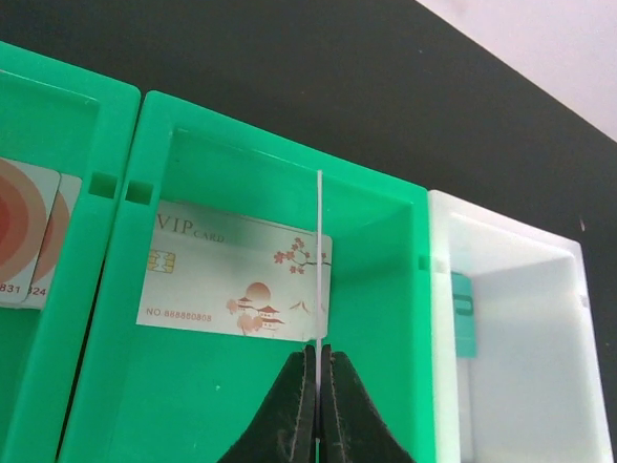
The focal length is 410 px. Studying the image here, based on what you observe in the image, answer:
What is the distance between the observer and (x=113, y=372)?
108 millimetres

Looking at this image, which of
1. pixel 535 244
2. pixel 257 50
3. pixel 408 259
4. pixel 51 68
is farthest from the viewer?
pixel 257 50

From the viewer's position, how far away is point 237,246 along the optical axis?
194 mm

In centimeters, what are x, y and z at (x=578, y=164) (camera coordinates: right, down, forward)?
(28.4, -7.1, 42.3)

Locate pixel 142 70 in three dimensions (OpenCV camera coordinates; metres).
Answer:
(-0.087, -0.084, 0.216)

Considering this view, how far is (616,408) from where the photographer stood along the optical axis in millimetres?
341

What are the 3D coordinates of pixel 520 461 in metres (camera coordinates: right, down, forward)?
(0.122, 0.132, 0.231)

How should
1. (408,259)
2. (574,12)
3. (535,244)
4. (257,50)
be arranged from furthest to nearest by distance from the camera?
1. (574,12)
2. (257,50)
3. (535,244)
4. (408,259)

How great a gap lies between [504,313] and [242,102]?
209 millimetres

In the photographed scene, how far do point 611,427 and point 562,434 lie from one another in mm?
169

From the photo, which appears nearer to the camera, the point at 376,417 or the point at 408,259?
the point at 376,417

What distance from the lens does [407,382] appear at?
156 mm

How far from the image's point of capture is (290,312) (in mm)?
200

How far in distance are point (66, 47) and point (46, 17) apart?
0.017 metres

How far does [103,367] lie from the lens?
0.349 feet

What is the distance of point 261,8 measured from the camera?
268mm

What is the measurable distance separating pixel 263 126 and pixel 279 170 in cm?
9.9

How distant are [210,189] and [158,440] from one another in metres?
0.107

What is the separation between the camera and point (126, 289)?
0.372 feet

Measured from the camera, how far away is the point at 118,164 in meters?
0.121

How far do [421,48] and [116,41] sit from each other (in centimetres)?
23.9

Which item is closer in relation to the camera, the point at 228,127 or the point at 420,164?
the point at 228,127

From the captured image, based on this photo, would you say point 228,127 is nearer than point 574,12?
Yes
